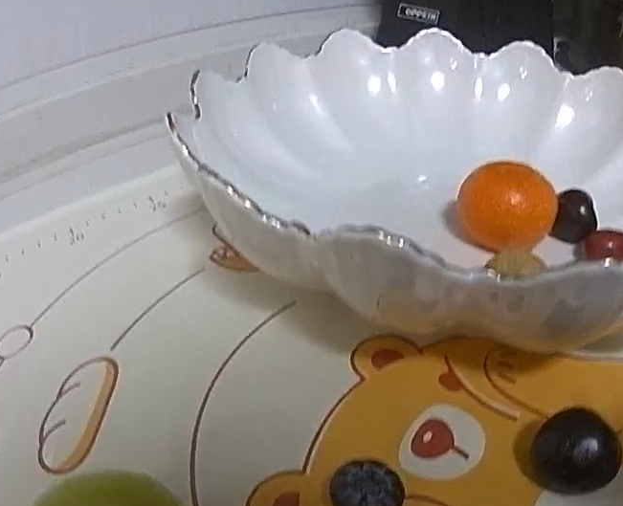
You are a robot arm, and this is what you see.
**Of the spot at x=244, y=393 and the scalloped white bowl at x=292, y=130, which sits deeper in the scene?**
The scalloped white bowl at x=292, y=130

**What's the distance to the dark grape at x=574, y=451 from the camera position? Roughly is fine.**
Approximately 16 cm

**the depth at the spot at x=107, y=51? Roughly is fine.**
Approximately 40 cm

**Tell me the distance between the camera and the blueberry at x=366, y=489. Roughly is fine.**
Approximately 16 cm

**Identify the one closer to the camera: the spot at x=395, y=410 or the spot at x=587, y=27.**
The spot at x=395, y=410

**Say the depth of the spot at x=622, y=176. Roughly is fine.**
Approximately 31 cm

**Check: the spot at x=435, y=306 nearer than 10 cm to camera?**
No

